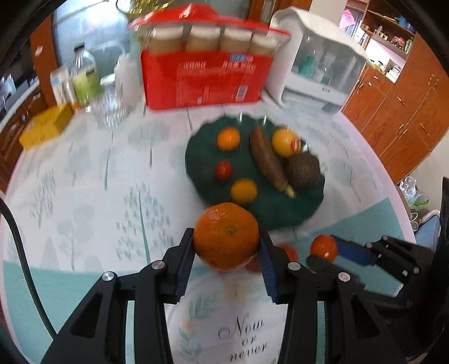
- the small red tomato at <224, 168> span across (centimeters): 2.5
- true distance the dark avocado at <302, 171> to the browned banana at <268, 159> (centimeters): 5.5
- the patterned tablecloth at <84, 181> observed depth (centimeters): 22.7
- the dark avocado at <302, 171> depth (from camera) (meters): 0.235
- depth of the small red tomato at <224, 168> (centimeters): 24.7
